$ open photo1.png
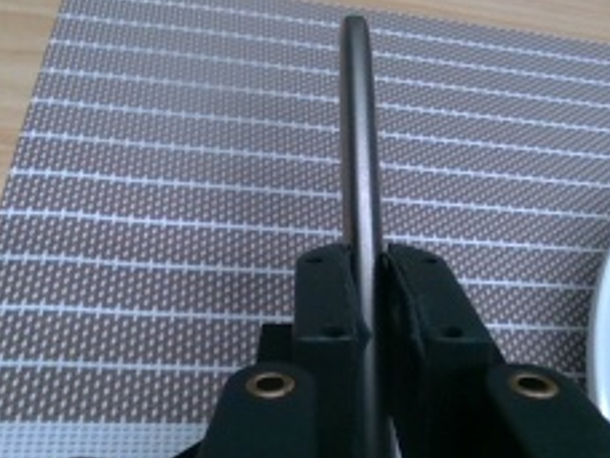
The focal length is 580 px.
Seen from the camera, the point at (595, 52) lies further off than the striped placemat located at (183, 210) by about 0.08 meters.
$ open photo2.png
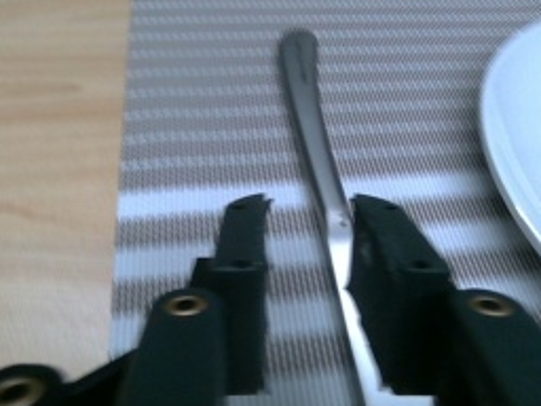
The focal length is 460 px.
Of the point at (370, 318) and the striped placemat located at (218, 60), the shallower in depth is the point at (370, 318).
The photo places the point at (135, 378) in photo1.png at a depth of 0.12 meters.
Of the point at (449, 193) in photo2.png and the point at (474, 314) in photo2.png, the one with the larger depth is the point at (449, 193) in photo2.png.
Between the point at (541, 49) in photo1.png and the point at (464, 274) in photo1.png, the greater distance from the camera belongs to the point at (541, 49) in photo1.png.
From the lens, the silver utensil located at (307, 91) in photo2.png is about 0.19 meters away.
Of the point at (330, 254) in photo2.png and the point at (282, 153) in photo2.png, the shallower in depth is the point at (330, 254) in photo2.png.
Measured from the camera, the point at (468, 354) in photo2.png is 0.06 meters away.
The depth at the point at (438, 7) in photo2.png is 0.24 meters.
